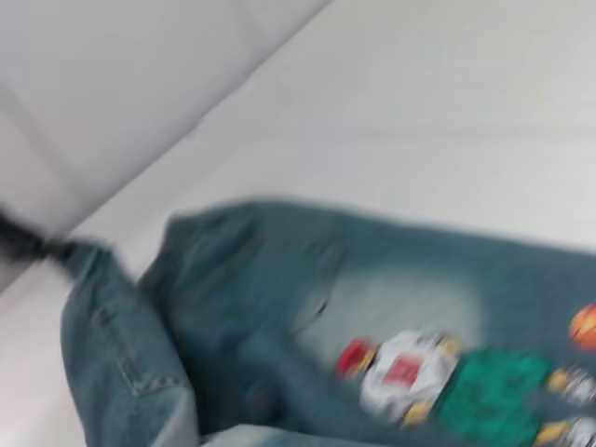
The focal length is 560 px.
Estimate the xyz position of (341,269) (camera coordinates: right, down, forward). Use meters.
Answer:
(0.028, 0.034, 0.430)

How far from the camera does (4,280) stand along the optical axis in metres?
0.797

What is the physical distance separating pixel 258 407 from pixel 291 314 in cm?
8.0

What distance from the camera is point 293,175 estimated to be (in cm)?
61.9

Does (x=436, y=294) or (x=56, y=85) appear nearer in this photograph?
(x=436, y=294)

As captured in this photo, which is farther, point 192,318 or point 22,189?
point 22,189

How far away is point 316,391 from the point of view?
1.115 feet

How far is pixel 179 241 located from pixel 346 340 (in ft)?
0.890

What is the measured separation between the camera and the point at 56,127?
791mm

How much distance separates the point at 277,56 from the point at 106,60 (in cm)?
29.4

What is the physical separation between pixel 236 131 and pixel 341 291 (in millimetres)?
454

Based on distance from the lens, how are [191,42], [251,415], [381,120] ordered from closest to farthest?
[251,415], [381,120], [191,42]

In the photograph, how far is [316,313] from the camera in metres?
0.407

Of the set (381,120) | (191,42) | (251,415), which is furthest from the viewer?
(191,42)

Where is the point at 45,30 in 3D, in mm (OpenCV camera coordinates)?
(-344, -259, 756)

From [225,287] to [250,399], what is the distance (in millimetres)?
134

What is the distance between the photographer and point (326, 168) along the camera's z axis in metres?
0.595

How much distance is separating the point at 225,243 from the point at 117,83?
42.3cm

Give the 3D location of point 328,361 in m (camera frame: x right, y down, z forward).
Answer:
(0.015, 0.087, 0.360)

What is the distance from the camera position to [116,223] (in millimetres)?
768

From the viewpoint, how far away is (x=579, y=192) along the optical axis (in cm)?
38.6

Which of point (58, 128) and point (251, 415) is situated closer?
point (251, 415)

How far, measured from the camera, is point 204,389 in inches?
15.56
